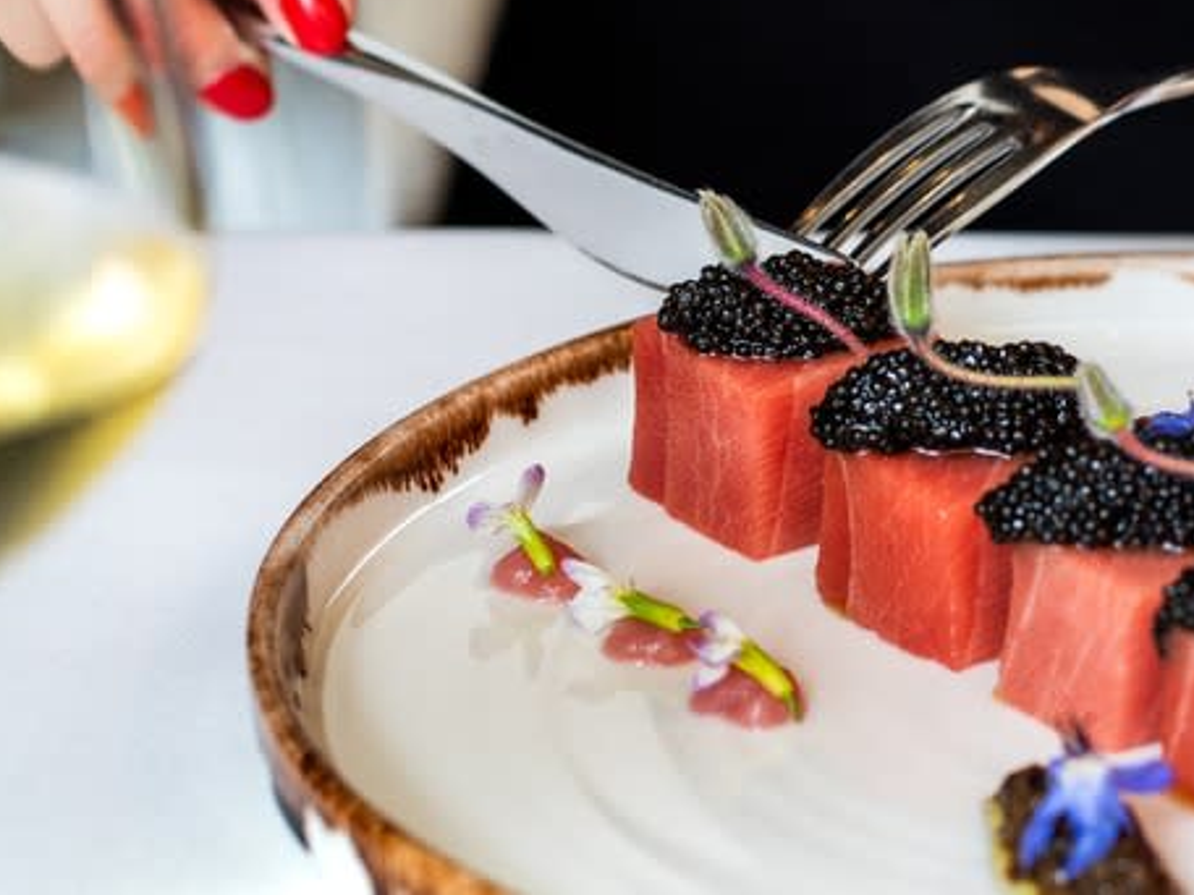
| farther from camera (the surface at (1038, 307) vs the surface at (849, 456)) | surface at (1038, 307) |
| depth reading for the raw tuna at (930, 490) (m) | 0.459 |
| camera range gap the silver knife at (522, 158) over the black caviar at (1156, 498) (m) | 0.086 |
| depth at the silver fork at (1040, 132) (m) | 0.547 |
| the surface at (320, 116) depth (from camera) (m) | 0.734 |
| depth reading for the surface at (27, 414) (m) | 0.312 |
